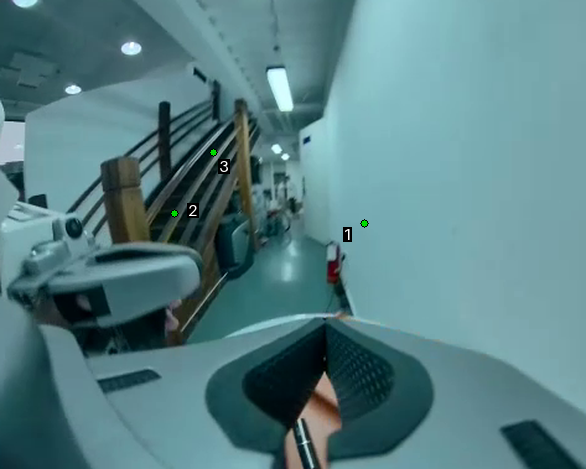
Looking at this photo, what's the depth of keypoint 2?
Keypoint 2 appears at a camera distance of 128.7 cm.

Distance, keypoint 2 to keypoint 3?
In the real scene, keypoint 2 and keypoint 3 are separated by 96.1 cm, point to point.

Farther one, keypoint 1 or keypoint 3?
Of keypoint 1 and keypoint 3, the one with the larger depth is keypoint 3.

